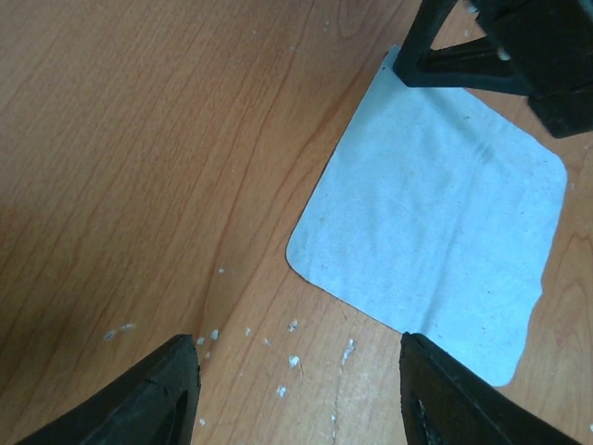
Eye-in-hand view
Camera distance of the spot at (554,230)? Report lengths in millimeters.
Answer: 205 millimeters
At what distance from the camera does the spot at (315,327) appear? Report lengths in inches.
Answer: 6 inches
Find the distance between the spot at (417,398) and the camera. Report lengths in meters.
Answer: 0.08 meters
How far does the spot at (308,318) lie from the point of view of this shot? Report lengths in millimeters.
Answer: 151 millimeters
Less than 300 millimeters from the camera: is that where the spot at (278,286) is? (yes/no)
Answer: yes
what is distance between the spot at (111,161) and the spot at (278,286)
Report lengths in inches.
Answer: 3 inches
